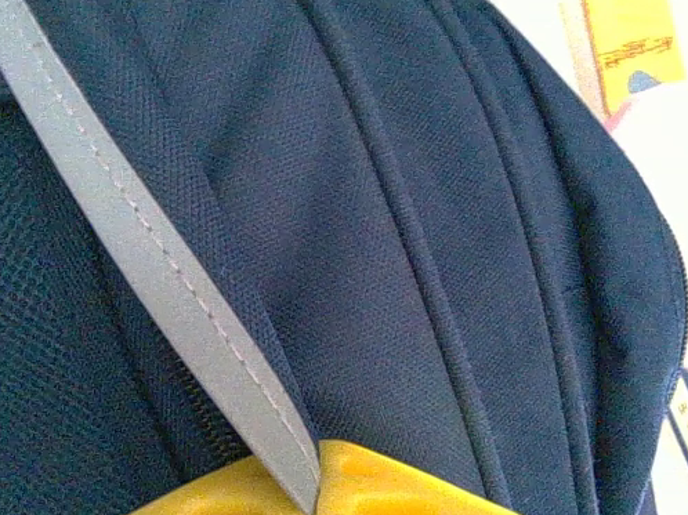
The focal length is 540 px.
How distant is the yellow book at pixel x=632, y=42 from the spot at pixel x=369, y=325, in metres? No need to be exact. Answer in JSON.
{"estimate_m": 0.54}

Camera-to-yellow book at pixel x=632, y=42 range, in metres? No need to be exact. Answer in JSON.
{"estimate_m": 0.53}

Which is at a greater distance from the camera, the spot at pixel x=608, y=380 or the spot at pixel x=474, y=399? Answer in JSON.
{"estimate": "spot at pixel x=608, y=380"}

I want to know how far the spot at pixel x=406, y=115 is from the camera. I need it in metres. No need to be exact. Answer in JSON.
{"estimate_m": 0.13}

which is deeper the spot at pixel x=341, y=327 or the spot at pixel x=235, y=511
Answer in JSON.
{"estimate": "spot at pixel x=341, y=327"}

What's the range from the camera to the spot at pixel x=498, y=489, in metres? No need to be exact. Answer in JSON.
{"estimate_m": 0.11}

How far back from the lens is the spot at pixel x=369, y=325, in metres? No need to be exact. Answer in JSON.
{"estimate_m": 0.10}

